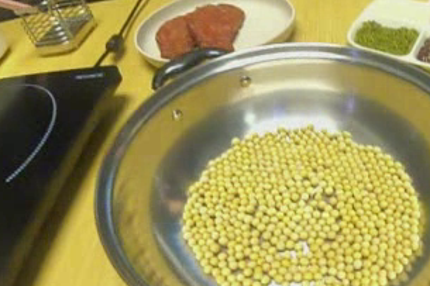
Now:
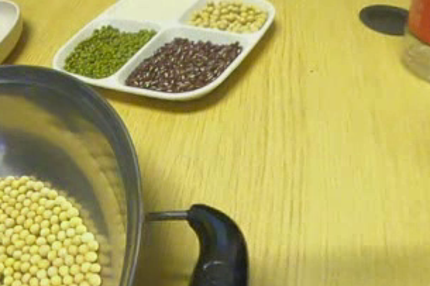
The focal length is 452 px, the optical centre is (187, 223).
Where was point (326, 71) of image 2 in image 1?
out of view
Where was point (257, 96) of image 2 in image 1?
out of view
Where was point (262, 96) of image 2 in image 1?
out of view
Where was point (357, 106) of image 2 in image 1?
out of view
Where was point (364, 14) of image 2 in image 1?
out of view
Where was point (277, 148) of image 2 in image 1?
out of view
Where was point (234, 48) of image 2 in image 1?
out of view
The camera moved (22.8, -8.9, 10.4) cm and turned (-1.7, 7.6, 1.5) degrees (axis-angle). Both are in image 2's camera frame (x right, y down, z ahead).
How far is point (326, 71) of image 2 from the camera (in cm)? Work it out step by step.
In image 1: out of view, so can't triangulate
Depth by eye ≈ 31.3 cm
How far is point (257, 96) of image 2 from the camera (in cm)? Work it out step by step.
In image 1: out of view, so can't triangulate
Depth by eye ≈ 30.9 cm
